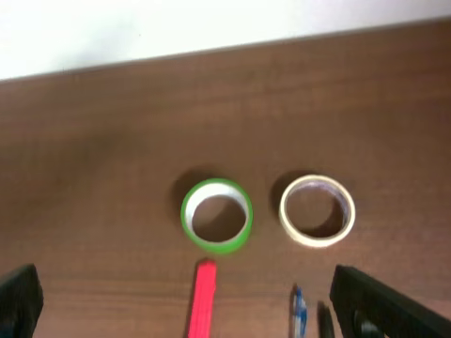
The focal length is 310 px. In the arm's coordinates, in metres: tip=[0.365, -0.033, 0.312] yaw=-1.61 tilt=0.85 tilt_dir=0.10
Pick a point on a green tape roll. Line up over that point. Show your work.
Green tape roll: at (215, 187)
Spot straight below the gripper: (227, 294)
Error right in the image ~ -0.010 m
Error up in the image ~ 0.134 m
Image right, in the arm's axes = (cos(yaw), sin(yaw)) = (cos(-1.61), sin(-1.61)) = (-0.039, -0.999)
Image up, in the arm's axes = (-sin(yaw), cos(yaw)) = (0.999, -0.039)
Move = error right * image right + error up * image up = -0.010 * (-0.039, -0.999) + 0.134 * (0.999, -0.039) = (0.134, 0.005) m
New position = tip + move = (0.365, -0.033) + (0.134, 0.005) = (0.499, -0.028) m
Distance to move = sqrt(0.134**2 + 0.005**2) = 0.134 m
Lined up to begin with (within 0.02 m)? 0.134 >= 0.02, so no
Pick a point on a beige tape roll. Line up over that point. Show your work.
Beige tape roll: at (311, 181)
Spot straight below the gripper: (227, 294)
Error right in the image ~ 0.118 m
Error up in the image ~ 0.143 m
Image right, in the arm's axes = (cos(yaw), sin(yaw)) = (cos(-1.61), sin(-1.61)) = (-0.039, -0.999)
Image up, in the arm's axes = (-sin(yaw), cos(yaw)) = (0.999, -0.039)
Move = error right * image right + error up * image up = 0.118 * (-0.039, -0.999) + 0.143 * (0.999, -0.039) = (0.138, -0.123) m
New position = tip + move = (0.365, -0.033) + (0.138, -0.123) = (0.503, -0.156) m
Distance to move = sqrt(0.138**2 + (-0.123)**2) = 0.185 m
Lined up to begin with (within 0.02 m)? 0.185 >= 0.02, so no
